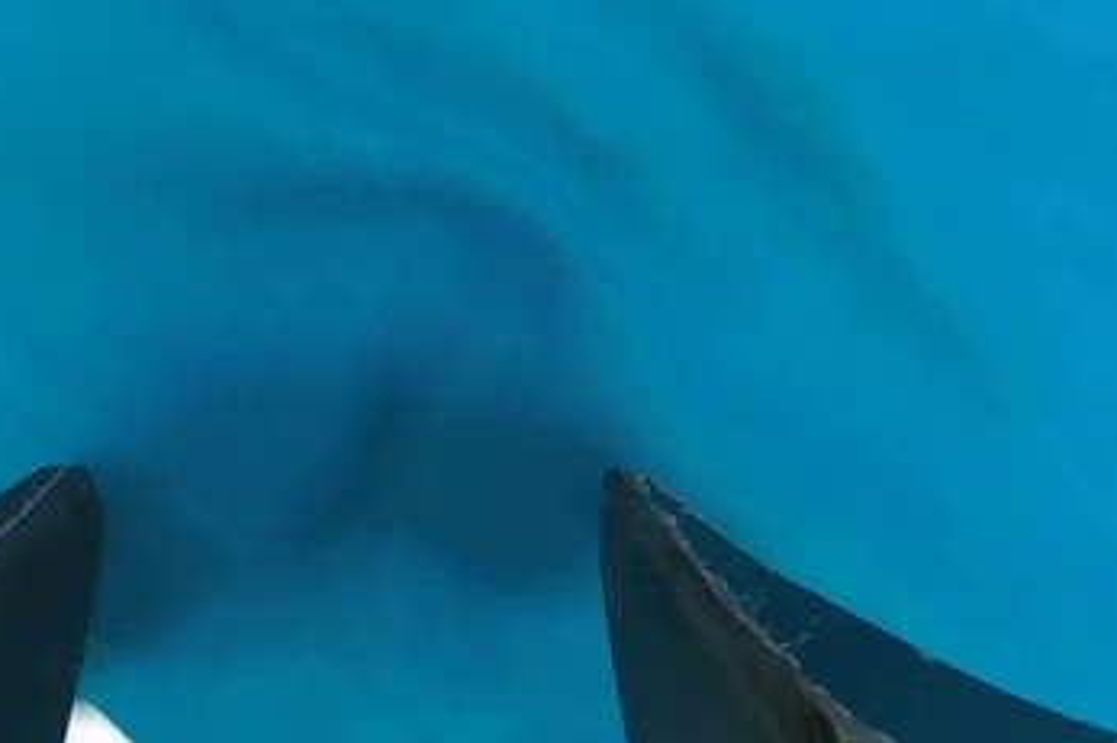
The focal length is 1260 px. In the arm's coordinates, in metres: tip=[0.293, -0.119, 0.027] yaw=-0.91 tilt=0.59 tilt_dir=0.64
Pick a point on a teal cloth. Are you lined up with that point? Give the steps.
Teal cloth: pixel (352, 27)
Spot straight below the gripper: (347, 452)
Offset right in the picture ≈ 0.002 m
Offset up in the picture ≈ 0.054 m
Picture right, in the arm's axes = (cos(yaw), sin(yaw)) = (cos(-0.91), sin(-0.91)) = (0.614, -0.790)
Picture up, in the arm's axes = (-sin(yaw), cos(yaw)) = (0.790, 0.614)
Move = offset right * picture right + offset up * picture up = 0.002 * (0.614, -0.790) + 0.054 * (0.790, 0.614) = (0.044, 0.032) m
Target = tip + move = (0.293, -0.119) + (0.044, 0.032) = (0.337, -0.087) m
Length of the move = sqrt(0.044^2 + 0.032^2) = 0.054 m
Lined up (within 0.02 m)? 0.054 >= 0.02, so no
